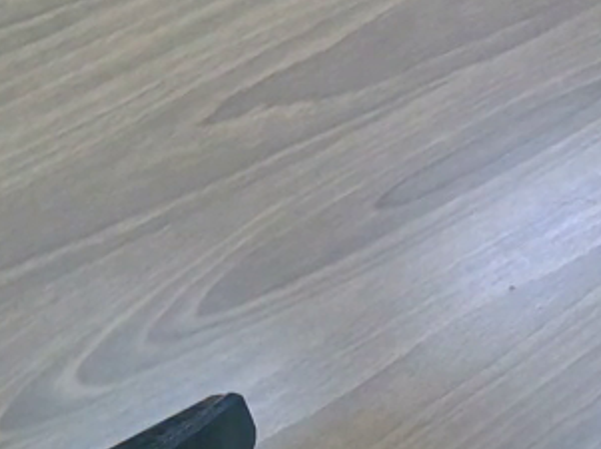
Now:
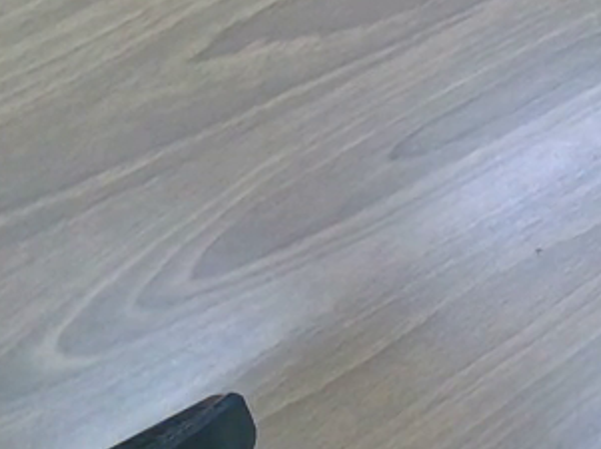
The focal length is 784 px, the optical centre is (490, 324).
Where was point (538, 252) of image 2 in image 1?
[511, 289]
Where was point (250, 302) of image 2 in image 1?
[249, 336]
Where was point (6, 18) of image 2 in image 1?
[40, 91]
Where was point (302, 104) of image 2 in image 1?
[297, 161]
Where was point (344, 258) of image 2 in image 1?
[334, 296]
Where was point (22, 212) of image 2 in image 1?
[49, 257]
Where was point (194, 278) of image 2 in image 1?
[199, 315]
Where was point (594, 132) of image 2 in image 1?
[560, 182]
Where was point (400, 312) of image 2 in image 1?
[385, 344]
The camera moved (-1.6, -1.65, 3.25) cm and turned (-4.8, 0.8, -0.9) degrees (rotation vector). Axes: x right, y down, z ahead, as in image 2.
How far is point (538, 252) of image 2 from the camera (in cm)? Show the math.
In image 1: (511, 289)
Lens distortion: small
Corrected for the turn = (511, 289) rotated by (4.8, -0.8, 0.9) degrees = (501, 223)
Shift in x = 501 - 538 = -37 px
Pixels from centre = 501 - 490 = 11 px
Depth = (focal length * move right - pixels from centre * move ahead) / shift = (784 * (-1.6) - 11 * 3.25) / (-37) = (-1254.4 - 35.75) / (-37) = -1290.15 / (-37) = 34.9 cm
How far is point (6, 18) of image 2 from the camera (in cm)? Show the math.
In image 1: (40, 91)
Lens distortion: too large to triangulate
Estimated depth ≈ 30.1 cm
